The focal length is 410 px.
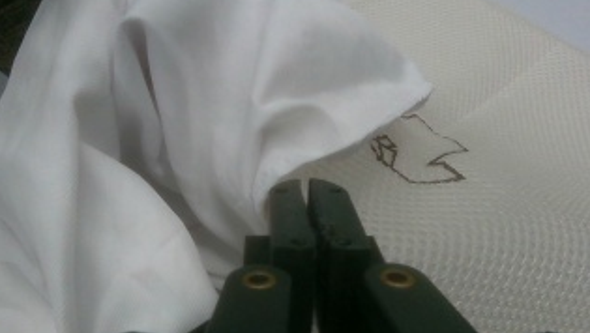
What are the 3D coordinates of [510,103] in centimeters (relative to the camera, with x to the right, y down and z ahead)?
(13.8, -4.0, 27.3)

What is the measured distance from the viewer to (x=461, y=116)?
269mm

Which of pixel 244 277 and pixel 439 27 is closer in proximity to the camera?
pixel 244 277

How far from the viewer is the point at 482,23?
31.1 centimetres

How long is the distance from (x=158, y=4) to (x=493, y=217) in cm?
19.6

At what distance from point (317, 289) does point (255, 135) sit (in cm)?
6.9

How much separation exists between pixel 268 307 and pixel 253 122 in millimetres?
85

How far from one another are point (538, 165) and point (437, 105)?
0.069 m

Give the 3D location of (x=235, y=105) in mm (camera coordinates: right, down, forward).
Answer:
(-21, -21, 142)

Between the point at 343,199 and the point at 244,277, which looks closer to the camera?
the point at 244,277

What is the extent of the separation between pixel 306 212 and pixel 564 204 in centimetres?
20.1

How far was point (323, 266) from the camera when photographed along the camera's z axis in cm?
7.8

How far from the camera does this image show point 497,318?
19.7 centimetres

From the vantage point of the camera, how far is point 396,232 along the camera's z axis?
0.221 metres

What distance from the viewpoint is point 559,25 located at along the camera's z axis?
0.308 meters

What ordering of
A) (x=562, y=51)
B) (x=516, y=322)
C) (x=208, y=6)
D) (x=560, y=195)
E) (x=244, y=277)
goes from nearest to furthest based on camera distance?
(x=244, y=277) < (x=208, y=6) < (x=516, y=322) < (x=560, y=195) < (x=562, y=51)

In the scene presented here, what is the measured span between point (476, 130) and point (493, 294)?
0.106m

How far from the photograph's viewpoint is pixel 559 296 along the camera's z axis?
0.202 meters

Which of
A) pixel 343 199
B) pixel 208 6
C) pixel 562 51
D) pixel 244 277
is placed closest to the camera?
pixel 244 277

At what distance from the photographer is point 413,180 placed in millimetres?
242

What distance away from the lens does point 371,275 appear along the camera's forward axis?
0.069 m

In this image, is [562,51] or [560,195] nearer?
[560,195]

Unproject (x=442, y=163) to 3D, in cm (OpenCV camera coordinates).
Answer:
(8.7, -0.1, 24.8)
